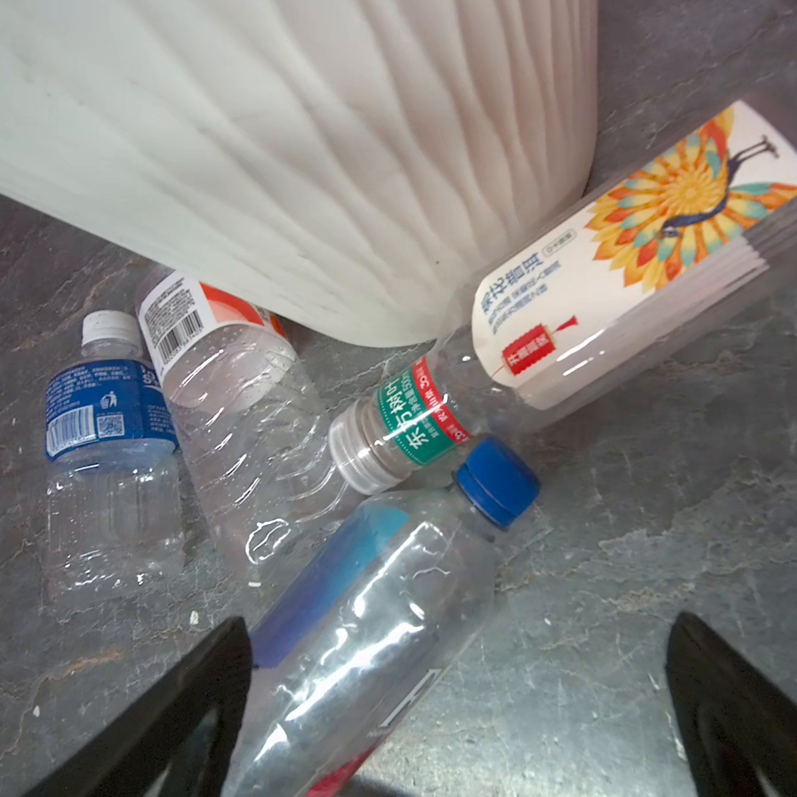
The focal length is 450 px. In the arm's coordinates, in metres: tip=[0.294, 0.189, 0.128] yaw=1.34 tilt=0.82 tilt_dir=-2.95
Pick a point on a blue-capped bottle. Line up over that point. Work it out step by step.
Blue-capped bottle: pixel (383, 610)
Going straight down, the gripper lands at: (554, 575)
Gap right in the image ≈ -0.049 m
Gap up in the image ≈ -0.006 m
Image right, in the arm's axes = (cos(yaw), sin(yaw)) = (cos(1.34), sin(1.34)) = (0.229, 0.973)
Image up, in the arm's axes = (-sin(yaw), cos(yaw)) = (-0.973, 0.229)
Move = gap right × image right + gap up × image up = -0.049 × (0.229, 0.973) + (-0.006) × (-0.973, 0.229) = (-0.005, -0.049) m
Target = tip + move = (0.294, 0.189) + (-0.005, -0.049) = (0.289, 0.140) m
Distance to move = √((-0.005)² + (-0.049)²) = 0.049 m
Lined up before the move (within 0.02 m)? 0.049 ≥ 0.02, so no
